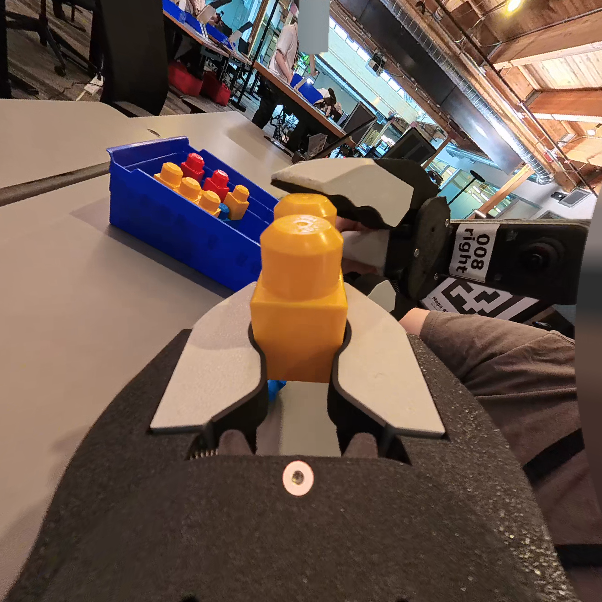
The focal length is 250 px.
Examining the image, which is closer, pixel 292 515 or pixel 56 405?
pixel 292 515

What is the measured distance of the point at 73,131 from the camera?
1.471 ft

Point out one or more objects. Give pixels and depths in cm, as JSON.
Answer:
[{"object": "grey table", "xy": [65, 325], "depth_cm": 24.0}]

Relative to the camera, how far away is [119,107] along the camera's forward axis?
85.4cm

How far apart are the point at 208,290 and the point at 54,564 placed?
1.167ft

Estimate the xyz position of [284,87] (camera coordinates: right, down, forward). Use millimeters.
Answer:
(-101, -1289, 1521)

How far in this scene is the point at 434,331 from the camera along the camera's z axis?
0.421 meters

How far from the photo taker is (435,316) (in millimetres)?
435

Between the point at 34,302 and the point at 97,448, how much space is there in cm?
27.5

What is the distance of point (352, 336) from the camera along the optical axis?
0.092 m

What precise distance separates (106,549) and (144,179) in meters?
0.358

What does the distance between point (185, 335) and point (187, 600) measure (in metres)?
0.066

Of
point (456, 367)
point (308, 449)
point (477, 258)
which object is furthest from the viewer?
point (456, 367)

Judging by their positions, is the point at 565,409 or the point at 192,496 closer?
the point at 192,496

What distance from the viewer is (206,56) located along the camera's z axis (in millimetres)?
3476

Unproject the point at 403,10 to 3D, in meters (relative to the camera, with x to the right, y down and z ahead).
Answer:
(1.645, -4.650, 4.047)

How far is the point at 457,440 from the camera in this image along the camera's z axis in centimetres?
6.0

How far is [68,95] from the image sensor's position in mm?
1851
